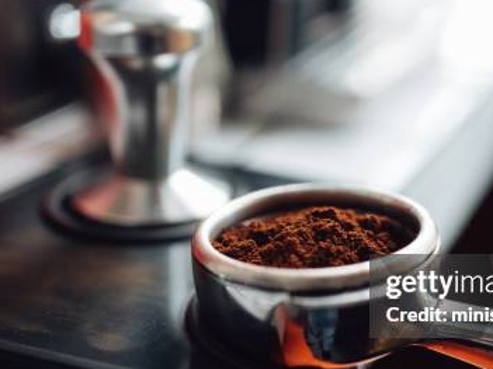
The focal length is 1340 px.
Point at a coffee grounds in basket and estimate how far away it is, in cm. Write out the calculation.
Location: (313, 237)
Edges: (212, 243), (410, 233)
Size in the image = √((410 - 212)² + (243 - 233)²) = 198 px
True size ≈ 5.8 cm
Depth = focal length × true size / size in the image = 1340 × 5.8 / 198 = 39.3 cm
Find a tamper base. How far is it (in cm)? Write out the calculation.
Location: (152, 199)
Edges: (72, 204), (229, 195)
Size in the image = √((229 - 72)² + (204 - 195)²) = 157 px
True size ≈ 5.7 cm
Depth = focal length × true size / size in the image = 1340 × 5.7 / 157 = 48.6 cm
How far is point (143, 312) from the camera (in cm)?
41.2
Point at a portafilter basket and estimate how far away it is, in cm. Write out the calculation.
Location: (299, 293)
Edges: (198, 316), (437, 235)
Size in the image = √((437 - 198)² + (316 - 235)²) = 252 px
True size ≈ 7.0 cm
Depth = focal length × true size / size in the image = 1340 × 7.0 / 252 = 37.2 cm
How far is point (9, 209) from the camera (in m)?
0.484
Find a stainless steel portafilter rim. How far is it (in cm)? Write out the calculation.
Location: (298, 201)
Edges: (194, 249), (433, 223)
Size in the image = √((433 - 194)² + (249 - 223)²) = 240 px
True size ≈ 7.1 cm
Depth = focal length × true size / size in the image = 1340 × 7.1 / 240 = 39.6 cm
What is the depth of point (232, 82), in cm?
66.2
